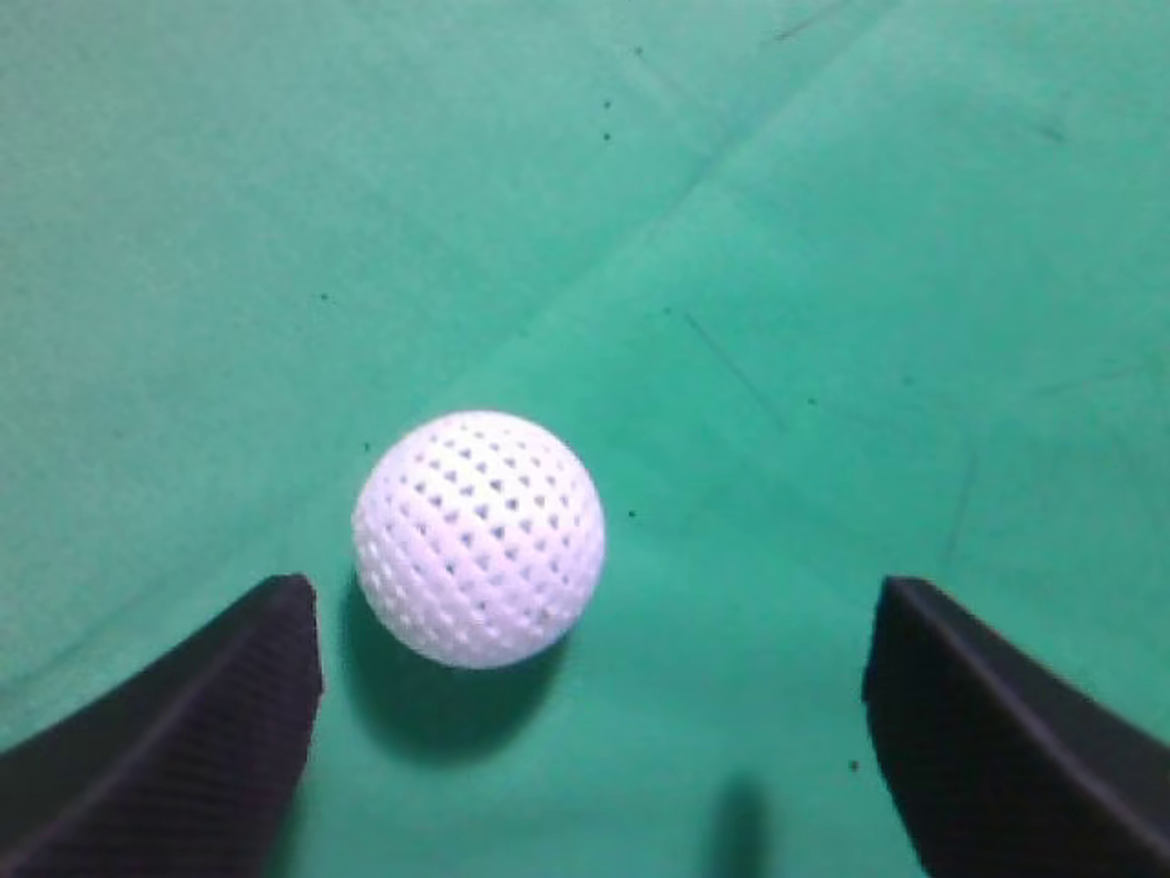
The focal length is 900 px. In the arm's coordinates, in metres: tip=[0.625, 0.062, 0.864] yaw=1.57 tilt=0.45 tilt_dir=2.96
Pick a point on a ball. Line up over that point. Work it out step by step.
Ball: pixel (478, 513)
Spot straight below the gripper: (592, 628)
Offset right in the image ≈ -0.017 m
Offset up in the image ≈ 0.018 m
Image right, in the arm's axes = (cos(yaw), sin(yaw)) = (cos(1.57), sin(1.57)) = (0.001, 1.000)
Image up, in the arm's axes = (-sin(yaw), cos(yaw)) = (-1.000, 0.001)
Move = offset right × image right + offset up × image up = -0.017 × (0.001, 1.000) + 0.018 × (-1.000, 0.001) = (-0.018, -0.017) m
Target = tip + move = (0.625, 0.062) + (-0.018, -0.017) = (0.607, 0.045) m
Length of the move = √((-0.018)² + (-0.017)²) = 0.025 m
Lined up already (within 0.02 m)? 0.025 ≥ 0.02, so no
